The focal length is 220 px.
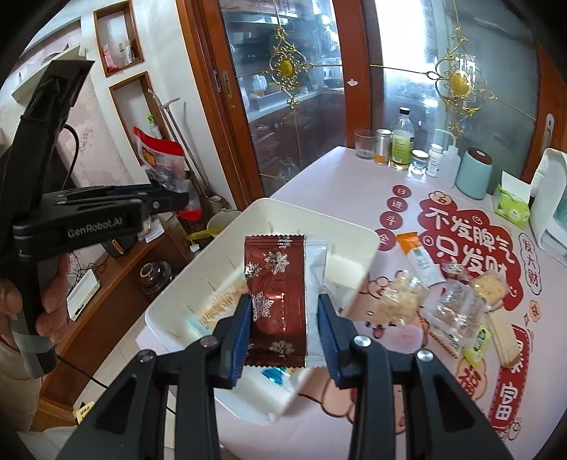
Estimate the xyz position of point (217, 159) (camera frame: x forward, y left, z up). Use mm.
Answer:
(1245, 424, 528)

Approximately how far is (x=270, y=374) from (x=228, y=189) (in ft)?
4.30

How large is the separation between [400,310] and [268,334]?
260 millimetres

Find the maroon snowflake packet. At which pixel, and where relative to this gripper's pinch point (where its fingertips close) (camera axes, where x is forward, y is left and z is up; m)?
(274, 294), offset (-0.013, 0.006, 0.009)

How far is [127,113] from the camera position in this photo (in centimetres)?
94.8

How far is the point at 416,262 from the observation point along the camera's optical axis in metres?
0.35

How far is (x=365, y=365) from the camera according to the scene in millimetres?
63

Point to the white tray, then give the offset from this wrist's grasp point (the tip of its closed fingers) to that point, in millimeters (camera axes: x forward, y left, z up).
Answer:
(354, 237), offset (215, -114, 46)

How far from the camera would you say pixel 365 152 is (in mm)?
643

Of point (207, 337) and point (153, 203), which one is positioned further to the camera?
point (153, 203)

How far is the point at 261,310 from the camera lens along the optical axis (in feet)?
0.38

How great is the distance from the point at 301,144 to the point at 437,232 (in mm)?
714

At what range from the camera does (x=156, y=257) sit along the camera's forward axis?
1201mm

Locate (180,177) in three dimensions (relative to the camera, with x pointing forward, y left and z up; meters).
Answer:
(0.138, 0.074, 0.048)

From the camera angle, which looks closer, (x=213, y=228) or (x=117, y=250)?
(x=117, y=250)

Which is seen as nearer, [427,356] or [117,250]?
[427,356]

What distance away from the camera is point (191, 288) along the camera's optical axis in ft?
1.11

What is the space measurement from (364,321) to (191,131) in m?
1.43

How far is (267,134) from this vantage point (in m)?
0.98
